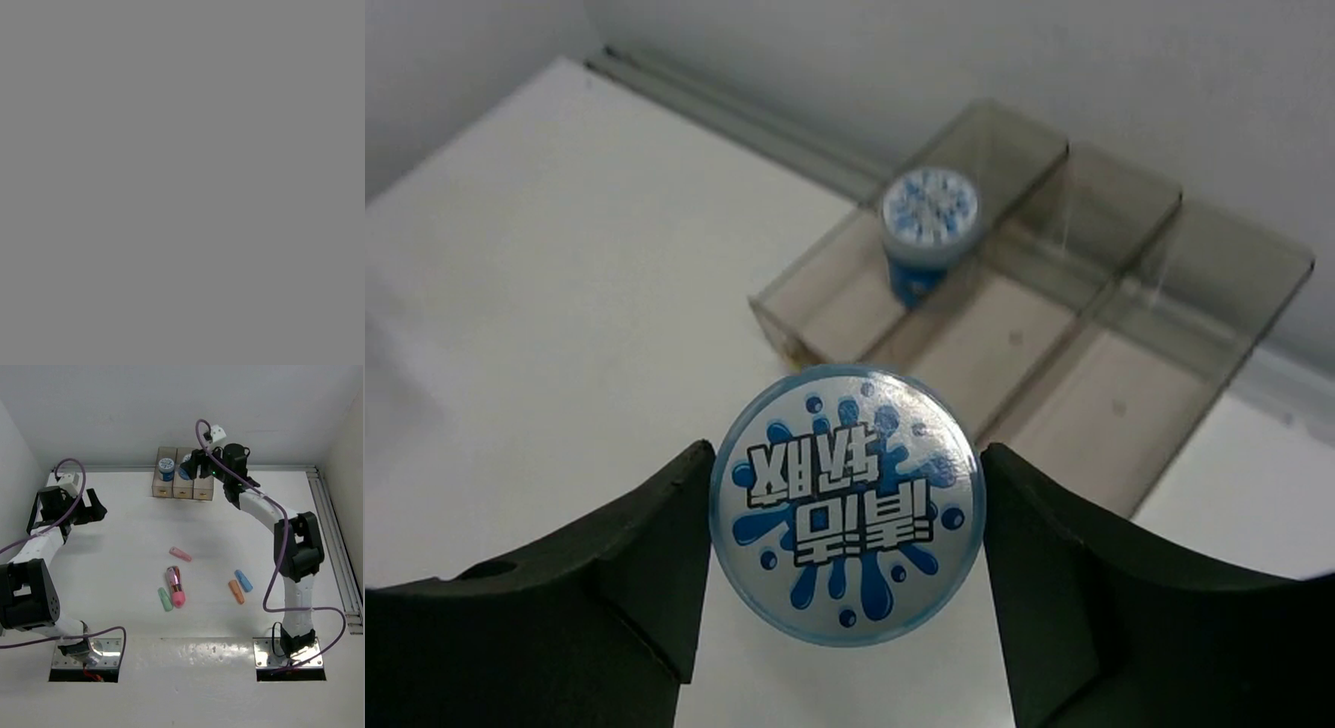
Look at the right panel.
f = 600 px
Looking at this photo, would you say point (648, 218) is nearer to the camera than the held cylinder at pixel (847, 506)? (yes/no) No
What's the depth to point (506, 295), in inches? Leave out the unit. 18.9
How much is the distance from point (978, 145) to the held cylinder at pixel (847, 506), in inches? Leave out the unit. 14.8
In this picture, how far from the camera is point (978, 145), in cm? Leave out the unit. 43.8
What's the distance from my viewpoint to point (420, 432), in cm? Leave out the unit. 42.7
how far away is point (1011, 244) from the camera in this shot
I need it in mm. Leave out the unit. 404
